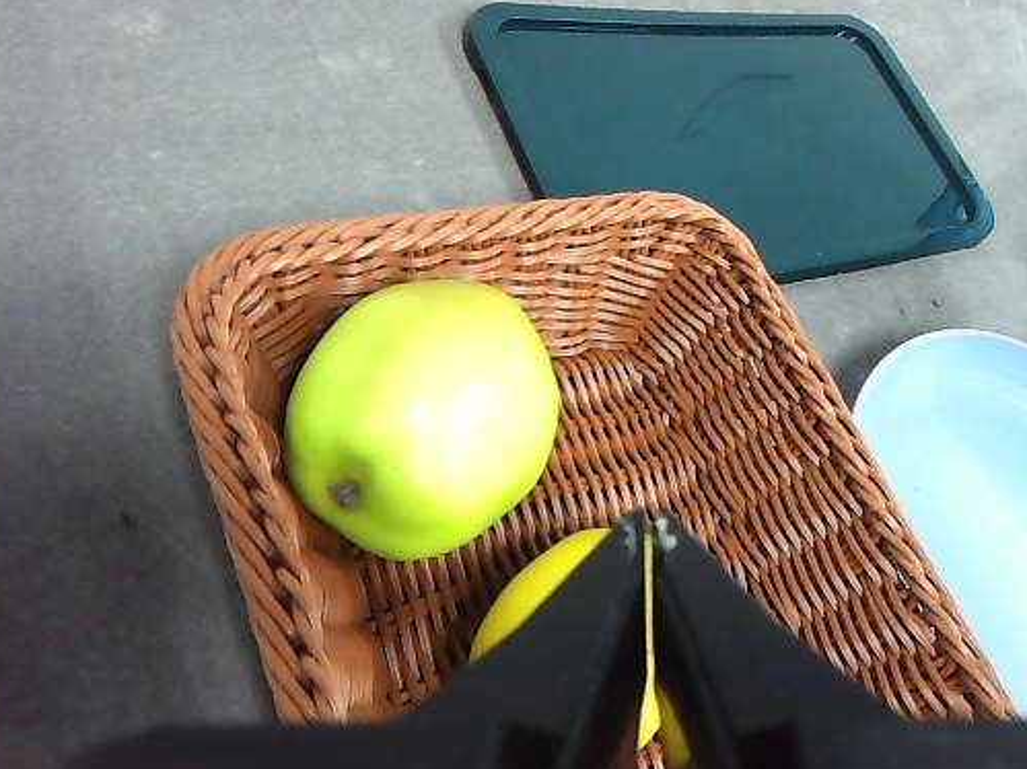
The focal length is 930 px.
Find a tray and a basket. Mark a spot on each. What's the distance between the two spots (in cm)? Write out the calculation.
Tray: at (727, 128), depth ≈ 47.2 cm
Basket: at (696, 251), depth ≈ 34.6 cm
Gap in the image plane ≈ 7.9 cm
Depth gap = 47.2 − 34.6 = 12.6 cm
Total distance = √(gap in the image plane² + depth gap²) = √(7.9² + 12.6²) = 14.9 cm
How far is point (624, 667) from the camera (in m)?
0.103
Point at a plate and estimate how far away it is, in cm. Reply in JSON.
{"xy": [1005, 539], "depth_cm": 41.3}
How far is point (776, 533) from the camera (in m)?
0.329
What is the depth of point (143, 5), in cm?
36.7
